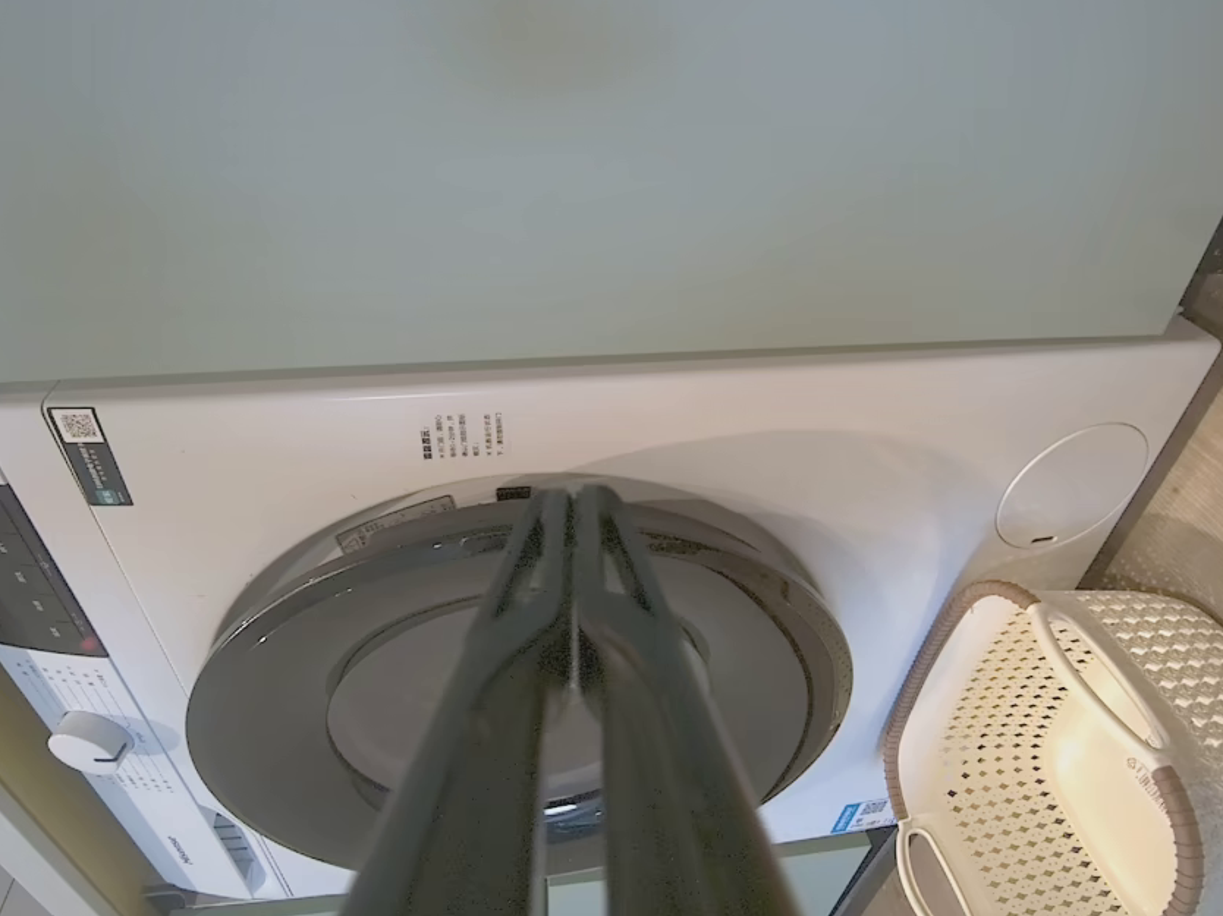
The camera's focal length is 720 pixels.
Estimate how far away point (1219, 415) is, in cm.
46.7
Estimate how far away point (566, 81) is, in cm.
30.3
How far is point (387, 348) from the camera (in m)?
0.360
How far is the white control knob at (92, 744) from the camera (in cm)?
52.0
